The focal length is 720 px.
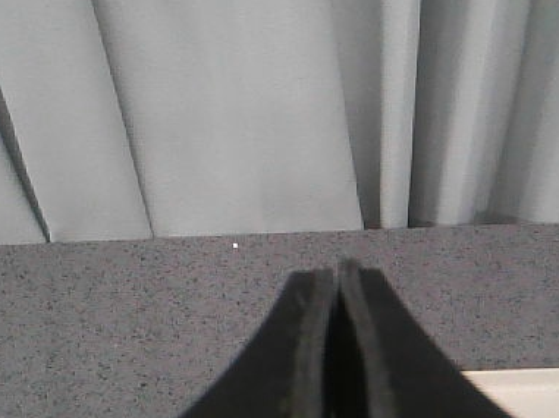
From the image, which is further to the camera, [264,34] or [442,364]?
[264,34]

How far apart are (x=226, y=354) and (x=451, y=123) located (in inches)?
10.82

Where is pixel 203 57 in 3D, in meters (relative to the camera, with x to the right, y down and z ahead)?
(-0.060, -0.119, 0.567)

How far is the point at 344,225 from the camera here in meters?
0.671

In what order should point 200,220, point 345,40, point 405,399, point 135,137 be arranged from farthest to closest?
1. point 200,220
2. point 135,137
3. point 345,40
4. point 405,399

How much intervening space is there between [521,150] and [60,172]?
16.24 inches

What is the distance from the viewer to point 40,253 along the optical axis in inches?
25.70

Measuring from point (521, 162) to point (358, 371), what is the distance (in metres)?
0.625

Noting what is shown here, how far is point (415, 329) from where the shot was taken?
0.095 meters

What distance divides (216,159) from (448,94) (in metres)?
0.210

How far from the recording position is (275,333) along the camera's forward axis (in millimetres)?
98

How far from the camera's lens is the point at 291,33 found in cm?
54.4

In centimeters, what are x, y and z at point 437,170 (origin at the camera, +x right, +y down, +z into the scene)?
(14.9, -3.5, 66.6)

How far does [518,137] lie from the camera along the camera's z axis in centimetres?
66.2

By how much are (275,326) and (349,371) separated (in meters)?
0.012

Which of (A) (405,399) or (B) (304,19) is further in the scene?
(B) (304,19)

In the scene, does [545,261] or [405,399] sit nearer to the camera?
[405,399]

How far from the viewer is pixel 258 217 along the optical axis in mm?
662

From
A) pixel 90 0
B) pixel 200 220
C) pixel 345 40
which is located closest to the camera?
pixel 90 0

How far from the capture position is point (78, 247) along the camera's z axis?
65.9 centimetres

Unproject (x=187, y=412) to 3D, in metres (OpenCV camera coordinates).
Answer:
(-0.009, 0.021, 0.077)

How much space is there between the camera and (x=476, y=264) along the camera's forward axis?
2.066 feet

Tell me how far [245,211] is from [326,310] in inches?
21.80
